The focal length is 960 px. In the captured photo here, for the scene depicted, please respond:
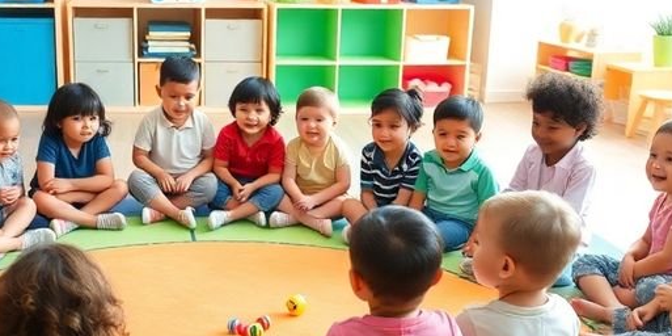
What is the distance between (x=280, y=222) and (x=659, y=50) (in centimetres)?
371

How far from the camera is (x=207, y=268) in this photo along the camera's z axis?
142 inches

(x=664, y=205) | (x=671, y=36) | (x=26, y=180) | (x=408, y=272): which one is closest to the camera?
(x=408, y=272)

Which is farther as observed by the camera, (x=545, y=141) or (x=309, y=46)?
(x=309, y=46)

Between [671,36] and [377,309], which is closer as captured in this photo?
[377,309]

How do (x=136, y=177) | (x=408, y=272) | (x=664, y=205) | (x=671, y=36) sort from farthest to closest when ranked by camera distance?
(x=671, y=36) → (x=136, y=177) → (x=664, y=205) → (x=408, y=272)

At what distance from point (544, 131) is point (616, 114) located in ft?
12.2

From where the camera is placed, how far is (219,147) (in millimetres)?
4317

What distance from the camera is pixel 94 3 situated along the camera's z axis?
6.90 meters

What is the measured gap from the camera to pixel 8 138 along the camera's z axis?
374cm

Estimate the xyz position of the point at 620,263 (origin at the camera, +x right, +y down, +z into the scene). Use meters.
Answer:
(1.00, 0.34, 3.52)

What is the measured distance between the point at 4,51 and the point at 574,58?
4.20 meters

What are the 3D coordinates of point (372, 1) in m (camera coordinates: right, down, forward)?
(0.27, -1.25, 7.35)

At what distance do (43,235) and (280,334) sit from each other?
4.19 ft

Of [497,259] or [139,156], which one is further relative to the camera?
[139,156]

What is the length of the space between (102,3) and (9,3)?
27.3 inches

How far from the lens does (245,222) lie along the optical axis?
4195 mm

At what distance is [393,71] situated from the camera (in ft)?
25.1

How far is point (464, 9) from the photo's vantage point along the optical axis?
24.9ft

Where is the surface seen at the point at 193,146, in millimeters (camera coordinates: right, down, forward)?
(-648, -99, 4303)

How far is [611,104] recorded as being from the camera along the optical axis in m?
7.18

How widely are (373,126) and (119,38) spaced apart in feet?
11.7

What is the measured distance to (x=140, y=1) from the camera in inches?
282
